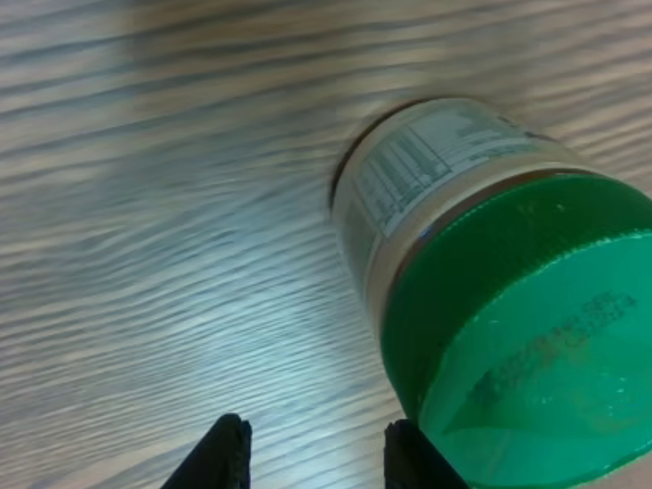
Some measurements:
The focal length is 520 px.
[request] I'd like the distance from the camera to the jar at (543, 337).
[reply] approximately 89 mm
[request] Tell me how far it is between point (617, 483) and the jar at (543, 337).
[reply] approximately 249 mm
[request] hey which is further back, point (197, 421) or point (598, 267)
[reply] point (197, 421)
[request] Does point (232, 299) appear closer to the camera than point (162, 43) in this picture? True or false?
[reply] false
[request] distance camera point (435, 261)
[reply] approximately 99 mm
